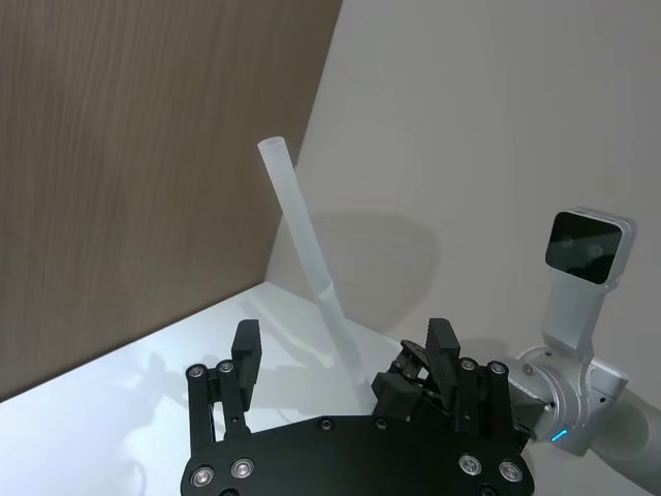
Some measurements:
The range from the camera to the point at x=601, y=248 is 253 millimetres.
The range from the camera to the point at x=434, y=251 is 735 millimetres.
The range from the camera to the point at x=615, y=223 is 247 millimetres.
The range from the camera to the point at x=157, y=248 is 533 millimetres.
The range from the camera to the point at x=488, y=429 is 141 millimetres.
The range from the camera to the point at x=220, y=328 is 660 millimetres.
